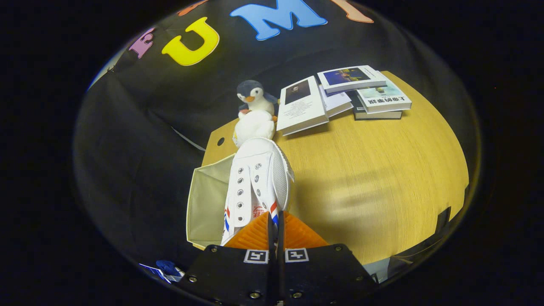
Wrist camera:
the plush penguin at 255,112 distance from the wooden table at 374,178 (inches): 14.7
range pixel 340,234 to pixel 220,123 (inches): 33.8
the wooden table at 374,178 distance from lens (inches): 8.9
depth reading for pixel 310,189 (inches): 11.3
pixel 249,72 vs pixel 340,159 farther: pixel 249,72
